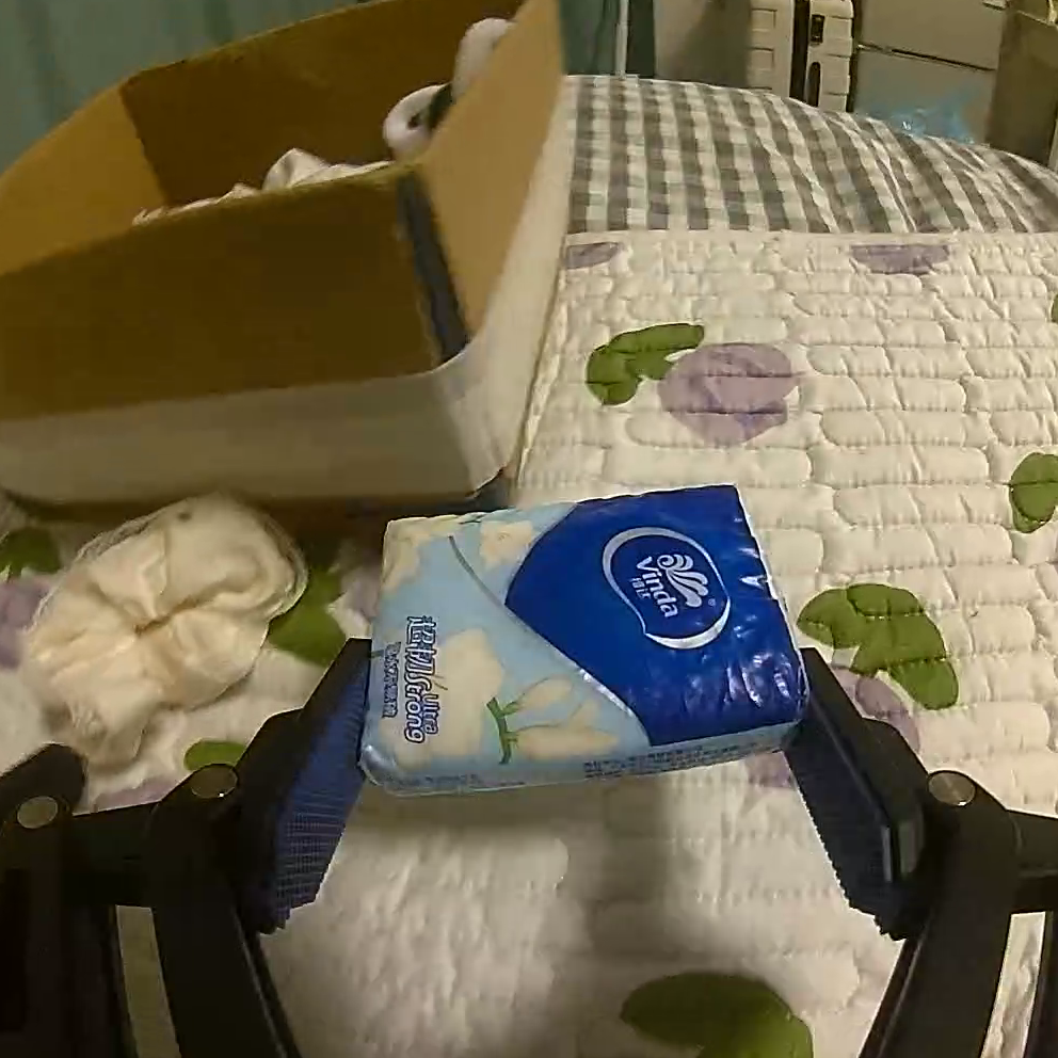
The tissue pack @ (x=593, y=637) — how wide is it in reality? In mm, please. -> about 68 mm
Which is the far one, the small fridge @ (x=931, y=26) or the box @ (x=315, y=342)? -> the small fridge
